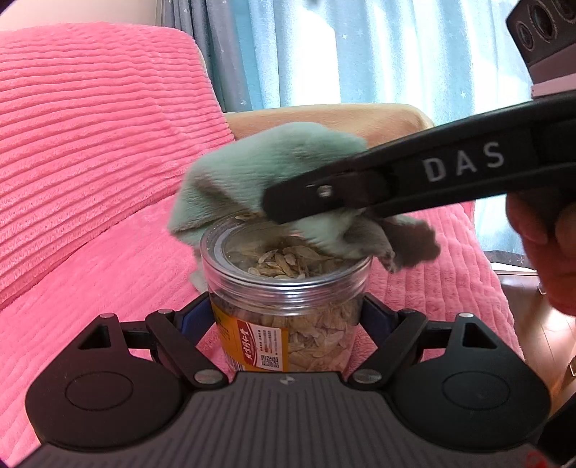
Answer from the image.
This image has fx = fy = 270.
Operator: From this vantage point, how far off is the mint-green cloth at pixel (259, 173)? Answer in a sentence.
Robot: I'd estimate 4.5 in.
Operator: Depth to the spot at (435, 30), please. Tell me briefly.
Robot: Roughly 20.4 in.
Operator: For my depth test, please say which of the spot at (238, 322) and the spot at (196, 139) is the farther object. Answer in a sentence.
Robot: I think the spot at (196, 139).
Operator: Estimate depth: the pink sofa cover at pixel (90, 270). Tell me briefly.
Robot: Roughly 11.0 in from the viewpoint.
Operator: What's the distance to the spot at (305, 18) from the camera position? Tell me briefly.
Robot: Roughly 23.7 in.
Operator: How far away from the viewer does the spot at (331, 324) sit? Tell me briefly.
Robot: Depth: 4.4 in.
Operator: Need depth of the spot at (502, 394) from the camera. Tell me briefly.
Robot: Roughly 1.7 in from the viewpoint.
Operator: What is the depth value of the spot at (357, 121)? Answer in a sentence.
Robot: It's roughly 24.7 in from the lens.
